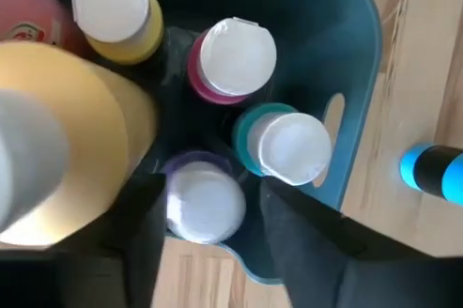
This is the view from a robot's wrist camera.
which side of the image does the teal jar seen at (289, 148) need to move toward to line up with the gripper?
Left

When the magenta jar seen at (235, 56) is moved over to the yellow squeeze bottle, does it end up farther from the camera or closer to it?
Closer

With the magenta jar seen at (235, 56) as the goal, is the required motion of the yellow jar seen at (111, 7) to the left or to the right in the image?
Right

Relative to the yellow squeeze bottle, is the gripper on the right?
Yes

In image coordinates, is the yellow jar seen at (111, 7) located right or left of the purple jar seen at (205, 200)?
Left

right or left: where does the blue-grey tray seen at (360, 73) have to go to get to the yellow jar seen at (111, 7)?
Left

